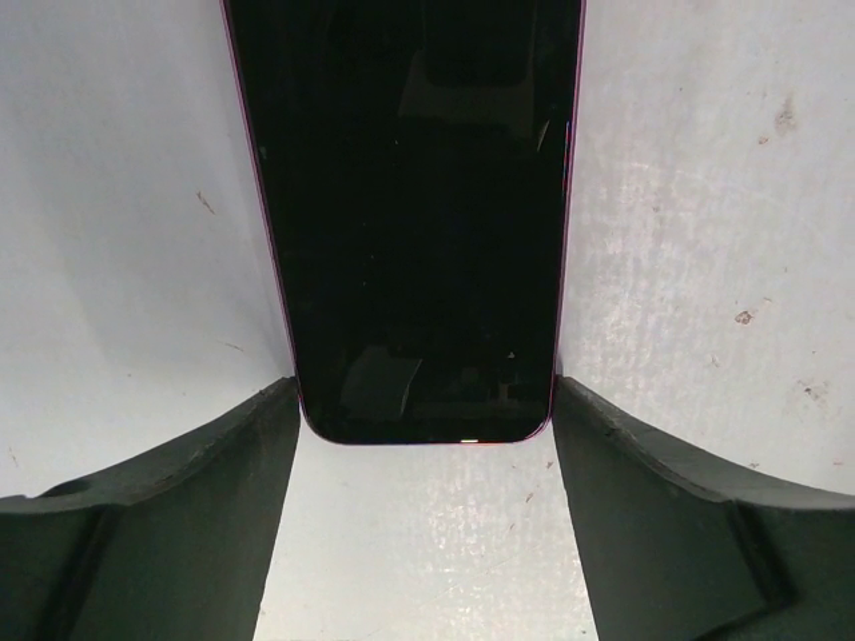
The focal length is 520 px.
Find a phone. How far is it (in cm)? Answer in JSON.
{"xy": [410, 120], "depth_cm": 11.1}
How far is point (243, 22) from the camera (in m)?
0.104
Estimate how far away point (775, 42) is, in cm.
10.8
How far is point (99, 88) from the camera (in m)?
0.118
